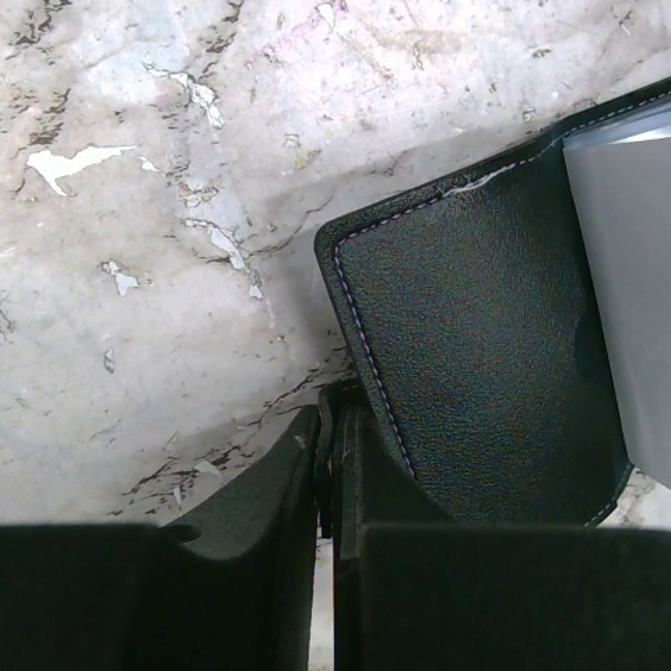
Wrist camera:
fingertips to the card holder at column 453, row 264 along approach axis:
2.9 centimeters
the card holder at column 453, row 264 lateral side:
Right
